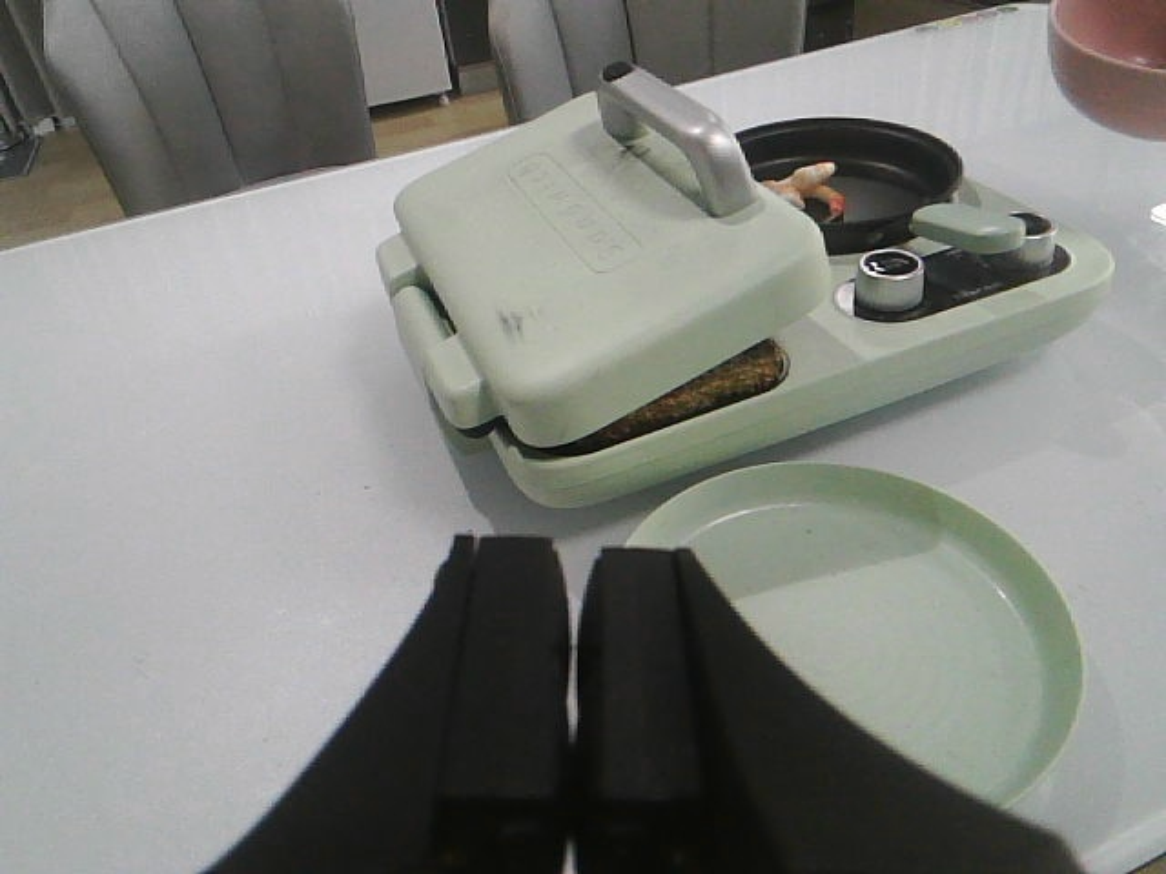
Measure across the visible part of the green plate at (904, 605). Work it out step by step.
Physical span ≈ 17.0 cm
Edge pixels: (732, 472), (1068, 734)
Span in pixels = √((1068 − 732)² + (734 − 472)²) = 426 px
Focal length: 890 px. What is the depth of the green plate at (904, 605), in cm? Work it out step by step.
Distance from the camera = focal length × physical span / span in pixels = 890 × 17.0 / 426 = 35.5 cm
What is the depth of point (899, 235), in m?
0.51
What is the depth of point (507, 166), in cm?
53.1
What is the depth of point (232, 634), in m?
0.41
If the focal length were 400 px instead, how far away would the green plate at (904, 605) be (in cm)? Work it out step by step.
Distance from the camera = focal length × physical span / span in pixels = 400 × 17.0 / 426 = 16.0 cm
